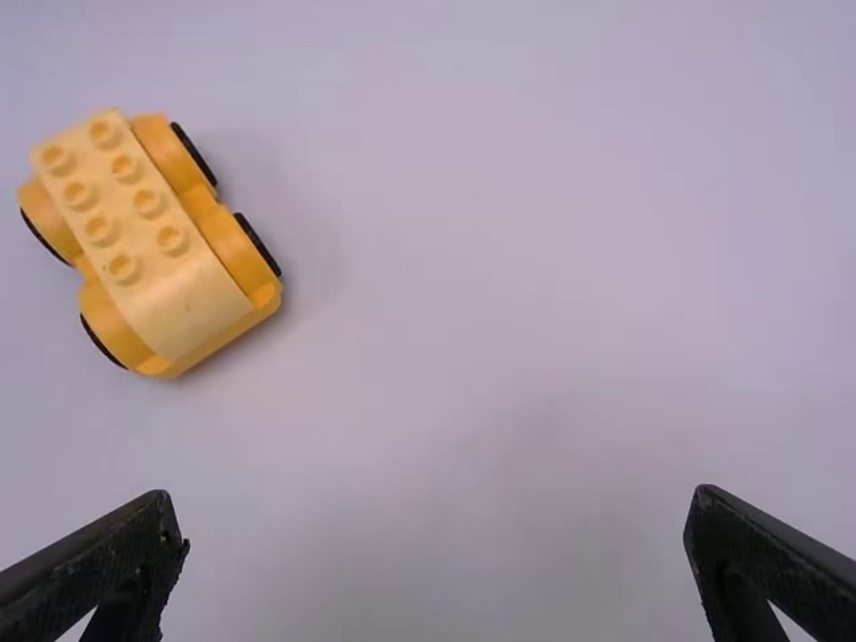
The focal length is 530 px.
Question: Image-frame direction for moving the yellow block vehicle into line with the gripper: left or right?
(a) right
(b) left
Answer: a

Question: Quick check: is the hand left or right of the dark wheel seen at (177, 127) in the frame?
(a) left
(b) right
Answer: b

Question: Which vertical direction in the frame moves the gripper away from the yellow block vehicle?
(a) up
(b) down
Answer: b

